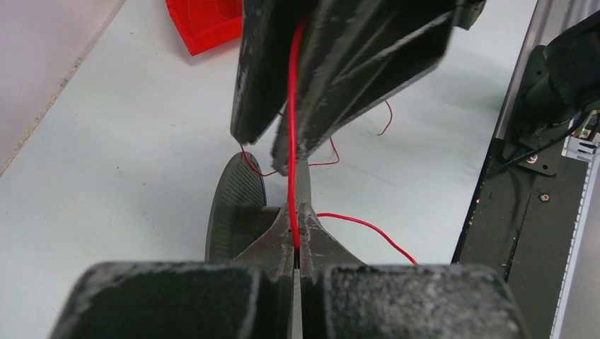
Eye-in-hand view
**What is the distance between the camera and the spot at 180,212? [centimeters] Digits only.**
45.6

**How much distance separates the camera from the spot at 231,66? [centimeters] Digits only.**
52.1

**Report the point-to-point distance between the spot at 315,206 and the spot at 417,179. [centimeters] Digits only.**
14.9

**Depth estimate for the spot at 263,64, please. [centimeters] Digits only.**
10.2

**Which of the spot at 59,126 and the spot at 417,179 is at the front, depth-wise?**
spot at 417,179

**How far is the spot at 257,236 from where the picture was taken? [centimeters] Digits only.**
30.5

